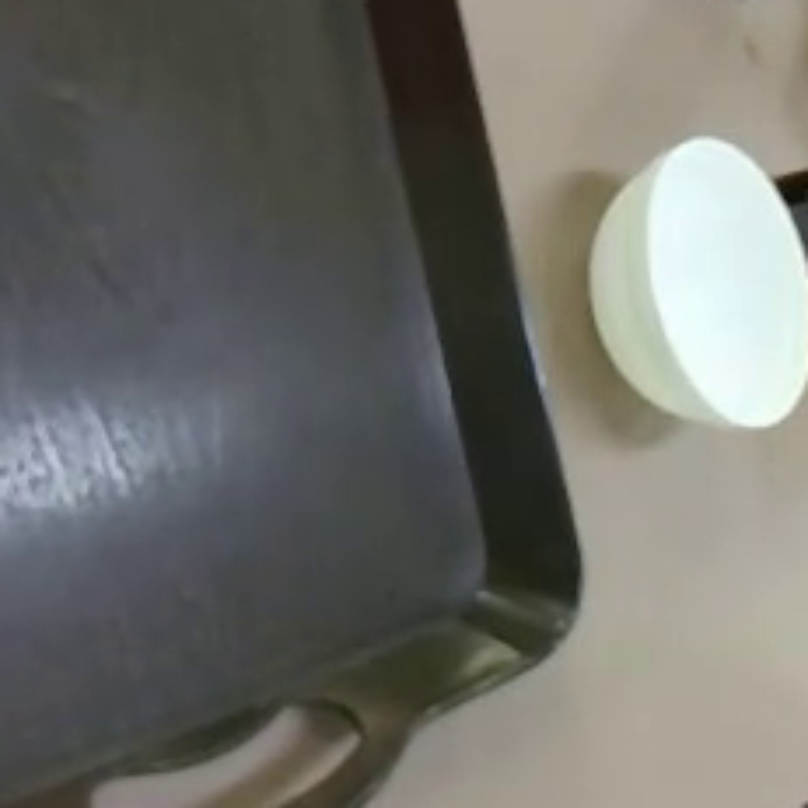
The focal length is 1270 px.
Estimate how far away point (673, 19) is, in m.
0.558
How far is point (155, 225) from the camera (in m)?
0.353
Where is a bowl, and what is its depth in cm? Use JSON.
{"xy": [701, 278], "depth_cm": 46.8}
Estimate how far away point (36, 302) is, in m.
0.320
